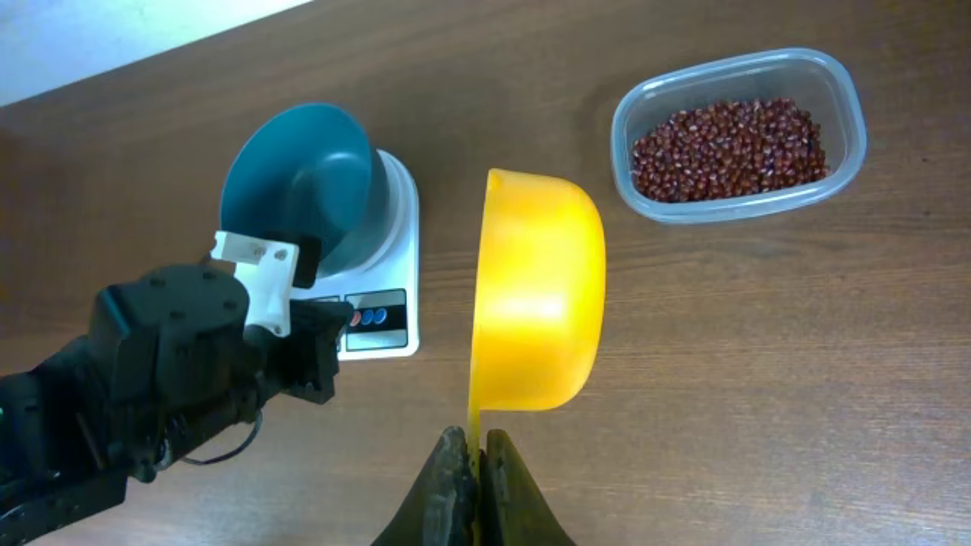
Q1. Not the length, the width: how wide is the yellow scoop? (Unit: metres) A rough figure will do.
A1. The true width of the yellow scoop is 0.03 m.

Q2. Depth reading at the yellow scoop? (Unit: metres) A rough figure will do.
A2. The depth at the yellow scoop is 0.10 m.

Q3. Sanity check: how long is the yellow scoop really? (Unit: metres) A rough figure will do.
A3. The length of the yellow scoop is about 0.05 m.

